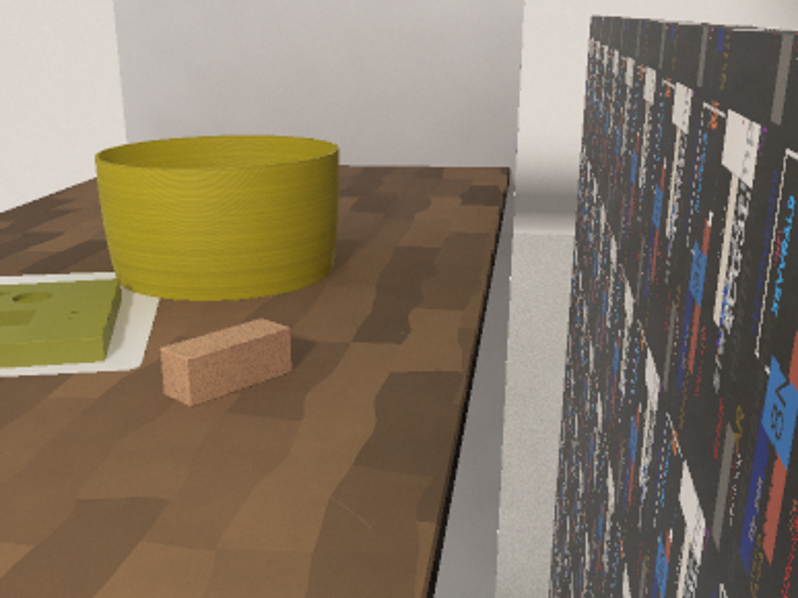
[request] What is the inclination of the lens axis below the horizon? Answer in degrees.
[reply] 17 degrees
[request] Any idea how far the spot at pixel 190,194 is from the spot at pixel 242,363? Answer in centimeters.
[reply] 23.2cm
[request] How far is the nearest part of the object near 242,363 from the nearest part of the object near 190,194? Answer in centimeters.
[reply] 16.2cm
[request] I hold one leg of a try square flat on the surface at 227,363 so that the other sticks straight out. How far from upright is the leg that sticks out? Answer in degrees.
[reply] 90 degrees
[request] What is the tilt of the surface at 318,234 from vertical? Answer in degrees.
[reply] 5 degrees
